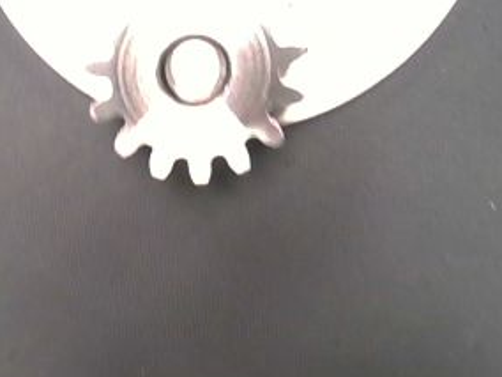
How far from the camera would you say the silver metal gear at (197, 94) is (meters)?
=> 0.152 metres.
